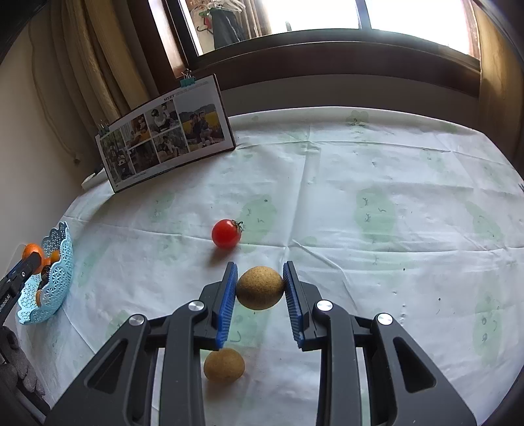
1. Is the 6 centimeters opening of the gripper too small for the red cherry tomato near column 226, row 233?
no
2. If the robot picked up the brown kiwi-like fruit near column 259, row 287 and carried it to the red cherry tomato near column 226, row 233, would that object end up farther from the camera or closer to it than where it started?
farther
